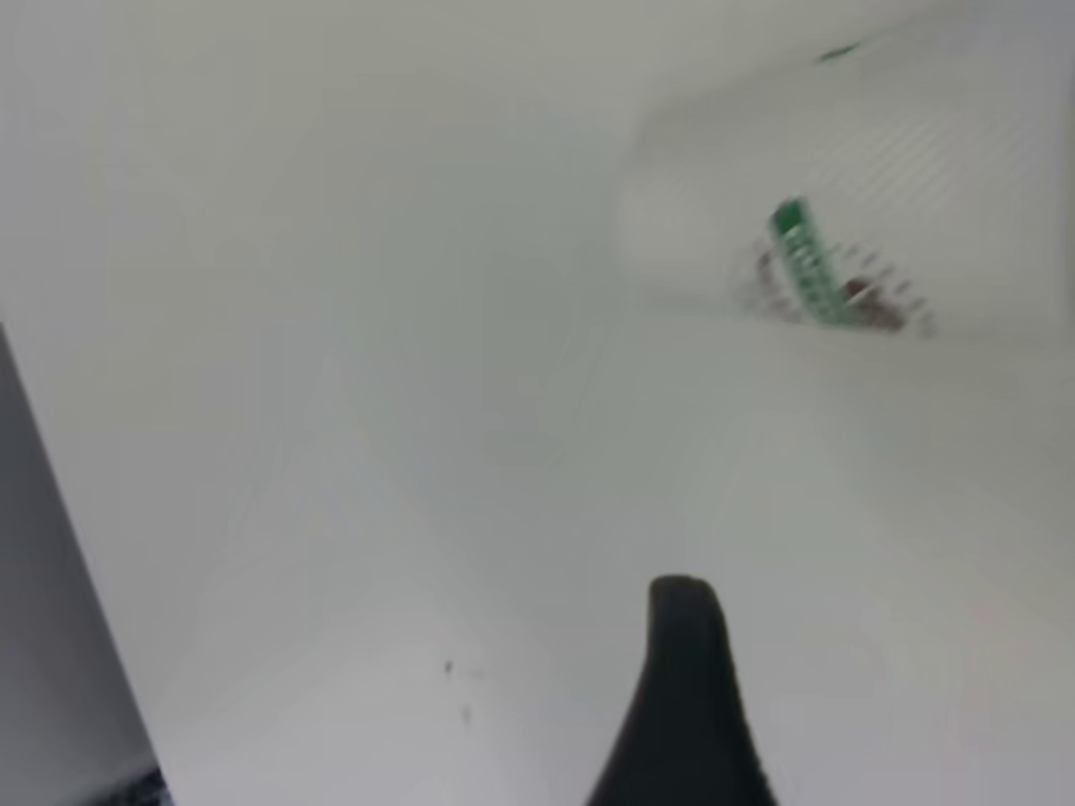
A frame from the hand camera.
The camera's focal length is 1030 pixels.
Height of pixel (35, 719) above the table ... 27 mm.
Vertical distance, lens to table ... 339 mm.
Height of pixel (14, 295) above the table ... 0 mm.
